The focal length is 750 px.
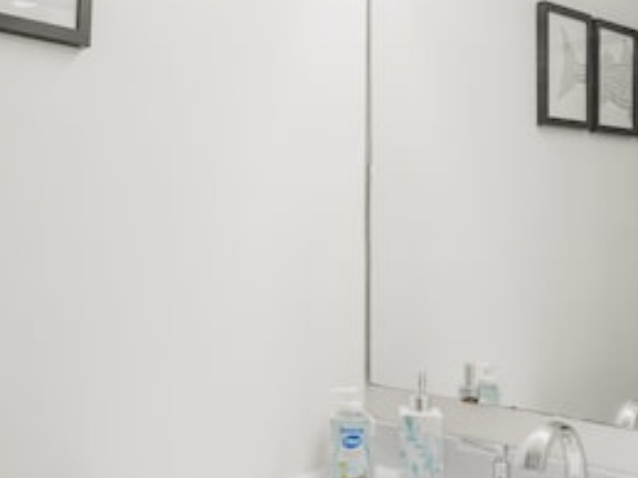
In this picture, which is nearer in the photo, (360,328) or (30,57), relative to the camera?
(30,57)

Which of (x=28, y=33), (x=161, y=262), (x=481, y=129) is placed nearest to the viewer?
(x=28, y=33)

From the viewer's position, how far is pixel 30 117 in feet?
3.28

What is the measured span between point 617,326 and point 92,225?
2.66ft

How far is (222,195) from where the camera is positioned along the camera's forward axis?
4.17 ft

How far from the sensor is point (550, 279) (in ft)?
4.46

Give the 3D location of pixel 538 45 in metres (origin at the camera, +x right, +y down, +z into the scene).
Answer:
(0.35, -0.32, 1.39)

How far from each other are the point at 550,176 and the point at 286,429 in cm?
62

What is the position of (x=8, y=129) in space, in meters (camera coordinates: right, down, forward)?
(-0.43, -0.15, 0.97)

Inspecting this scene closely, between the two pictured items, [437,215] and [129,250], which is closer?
[129,250]

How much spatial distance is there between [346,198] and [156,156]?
463mm

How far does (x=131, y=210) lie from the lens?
1.13 m

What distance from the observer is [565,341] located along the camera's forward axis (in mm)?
1335

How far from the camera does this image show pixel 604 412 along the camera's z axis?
1.29 m

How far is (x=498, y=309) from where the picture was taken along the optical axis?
1416 millimetres

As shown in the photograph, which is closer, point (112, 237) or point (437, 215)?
point (112, 237)

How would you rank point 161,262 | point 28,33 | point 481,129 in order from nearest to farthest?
point 28,33, point 161,262, point 481,129

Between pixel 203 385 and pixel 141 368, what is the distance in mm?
130

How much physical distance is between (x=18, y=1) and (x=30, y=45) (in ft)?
0.20

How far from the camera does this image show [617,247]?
4.21 ft

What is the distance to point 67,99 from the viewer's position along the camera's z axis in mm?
1045

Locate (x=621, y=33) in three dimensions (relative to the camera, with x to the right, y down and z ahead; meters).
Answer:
(0.44, -0.31, 1.30)

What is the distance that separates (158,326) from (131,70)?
0.40m
